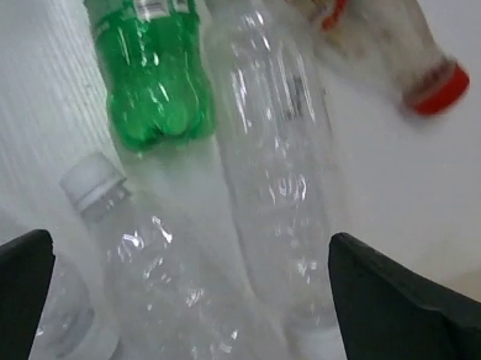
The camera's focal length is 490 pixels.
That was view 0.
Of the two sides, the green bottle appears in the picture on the left.
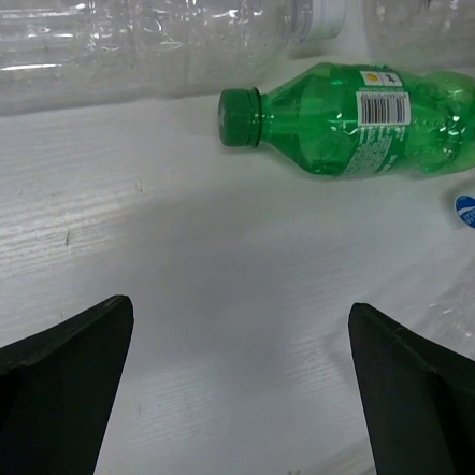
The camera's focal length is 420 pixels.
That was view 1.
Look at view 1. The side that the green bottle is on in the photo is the right.
